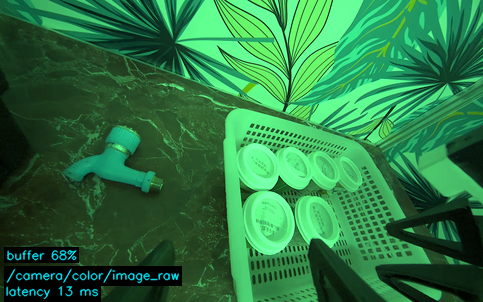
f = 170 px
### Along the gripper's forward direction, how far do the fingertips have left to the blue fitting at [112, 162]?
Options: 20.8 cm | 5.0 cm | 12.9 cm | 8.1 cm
12.9 cm

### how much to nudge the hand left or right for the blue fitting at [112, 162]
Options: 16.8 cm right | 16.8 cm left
16.8 cm left

